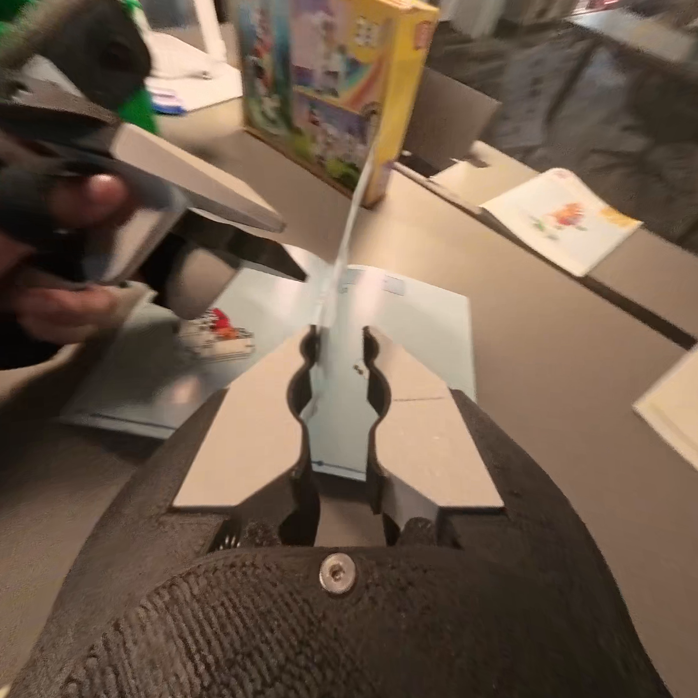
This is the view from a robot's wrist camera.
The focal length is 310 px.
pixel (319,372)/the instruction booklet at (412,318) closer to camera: pixel (319,372)
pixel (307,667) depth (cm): 4.0
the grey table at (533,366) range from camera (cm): 25.0
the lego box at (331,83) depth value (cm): 27.5
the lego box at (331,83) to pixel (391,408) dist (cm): 31.0
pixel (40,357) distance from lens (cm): 15.9
